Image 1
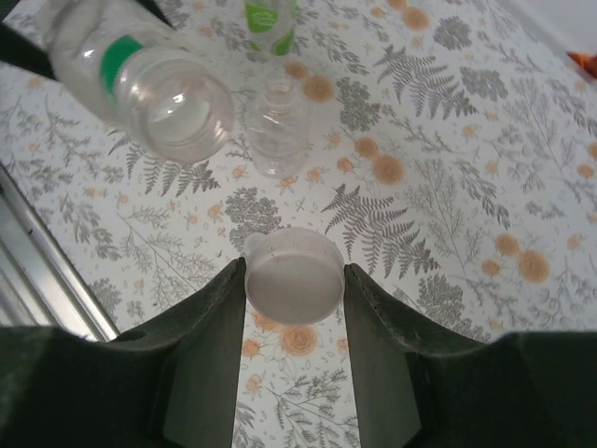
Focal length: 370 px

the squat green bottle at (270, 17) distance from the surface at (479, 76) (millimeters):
311
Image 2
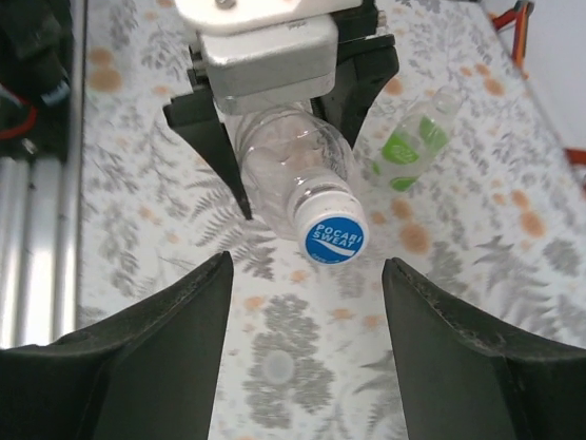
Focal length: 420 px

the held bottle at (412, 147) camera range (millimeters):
453
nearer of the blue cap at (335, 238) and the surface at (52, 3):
blue cap at (335, 238)
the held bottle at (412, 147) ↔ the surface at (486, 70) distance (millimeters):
385
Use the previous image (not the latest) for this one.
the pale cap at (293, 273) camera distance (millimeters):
136
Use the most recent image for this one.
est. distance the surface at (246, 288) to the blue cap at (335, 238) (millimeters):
291
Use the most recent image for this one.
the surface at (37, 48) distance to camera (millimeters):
407
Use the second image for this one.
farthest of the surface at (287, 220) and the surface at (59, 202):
surface at (59, 202)
